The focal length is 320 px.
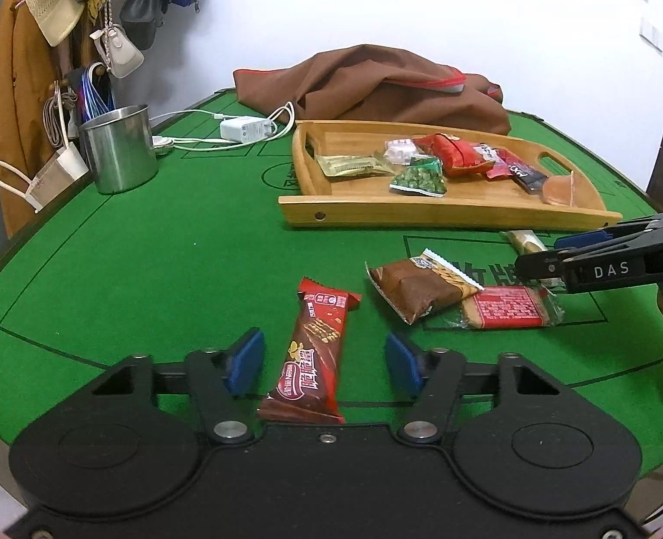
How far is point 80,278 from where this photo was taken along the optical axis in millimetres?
205

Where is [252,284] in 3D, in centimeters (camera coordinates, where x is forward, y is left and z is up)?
(21.0, 5.2, -1.0)

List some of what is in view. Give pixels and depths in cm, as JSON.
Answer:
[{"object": "brown peanut snack", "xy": [421, 289], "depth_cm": 18.1}, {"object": "dark red chocolate wafer bar", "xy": [314, 352], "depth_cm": 15.2}, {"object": "red-labelled biscuit", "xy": [510, 308], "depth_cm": 18.6}, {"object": "green table", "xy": [156, 266], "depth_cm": 22.1}]

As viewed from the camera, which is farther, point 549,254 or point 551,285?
point 551,285

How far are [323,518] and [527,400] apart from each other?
55 millimetres

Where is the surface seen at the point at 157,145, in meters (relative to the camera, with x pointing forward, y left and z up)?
(0.390, 0.249, 0.174)

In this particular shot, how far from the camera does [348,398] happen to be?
149 millimetres

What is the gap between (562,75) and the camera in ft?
2.344

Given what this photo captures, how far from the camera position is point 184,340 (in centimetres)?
17.1

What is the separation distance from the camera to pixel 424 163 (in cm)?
30.1

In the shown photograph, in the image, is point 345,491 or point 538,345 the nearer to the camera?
point 345,491

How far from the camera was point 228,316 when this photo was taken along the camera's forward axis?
187mm

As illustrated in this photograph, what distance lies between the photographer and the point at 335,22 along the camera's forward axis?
71.1cm

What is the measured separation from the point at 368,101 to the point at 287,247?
30.8cm

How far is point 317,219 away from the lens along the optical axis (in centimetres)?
25.3

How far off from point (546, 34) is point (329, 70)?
833 millimetres

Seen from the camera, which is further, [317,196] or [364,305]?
[317,196]

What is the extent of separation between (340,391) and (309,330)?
0.114 feet
